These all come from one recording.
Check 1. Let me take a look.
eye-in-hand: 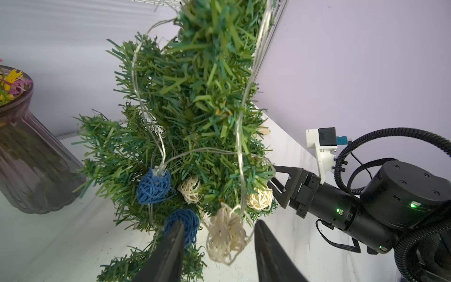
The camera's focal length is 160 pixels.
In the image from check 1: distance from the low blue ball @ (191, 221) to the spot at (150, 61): 12.5 centimeters.
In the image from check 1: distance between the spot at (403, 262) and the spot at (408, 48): 48.7 centimeters.
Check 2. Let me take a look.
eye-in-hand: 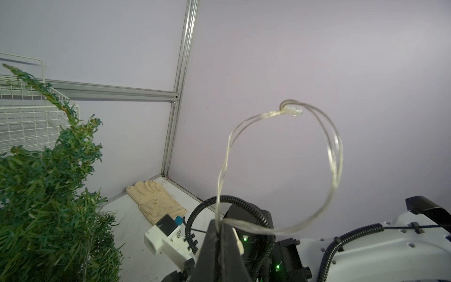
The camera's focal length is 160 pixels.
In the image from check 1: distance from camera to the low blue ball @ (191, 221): 13.9 centimeters.
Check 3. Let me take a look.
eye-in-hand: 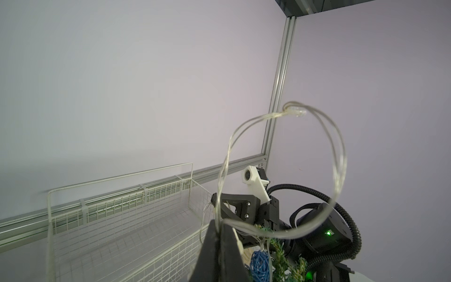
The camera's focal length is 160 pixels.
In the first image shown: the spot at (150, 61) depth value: 11.6 centimeters.
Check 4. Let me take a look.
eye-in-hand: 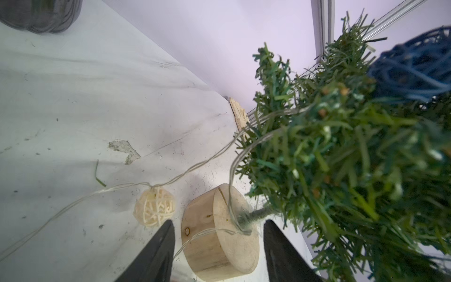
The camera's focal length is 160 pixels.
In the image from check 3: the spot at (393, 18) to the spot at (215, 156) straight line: 64.6 centimeters.
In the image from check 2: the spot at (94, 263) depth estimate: 19.1 centimeters.
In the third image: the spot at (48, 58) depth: 21.6 centimeters.
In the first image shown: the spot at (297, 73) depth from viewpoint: 62.4 centimeters.
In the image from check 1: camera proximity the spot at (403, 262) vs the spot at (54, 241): The spot at (403, 262).
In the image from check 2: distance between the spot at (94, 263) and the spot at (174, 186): 58.8 centimeters.
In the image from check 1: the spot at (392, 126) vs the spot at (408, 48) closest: The spot at (408, 48).
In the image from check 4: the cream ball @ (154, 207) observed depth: 12.3 centimeters.
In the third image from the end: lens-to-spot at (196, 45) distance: 65.9 centimeters.
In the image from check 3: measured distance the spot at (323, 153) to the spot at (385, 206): 22.1 centimeters.
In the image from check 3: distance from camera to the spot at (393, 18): 45.7 centimeters.
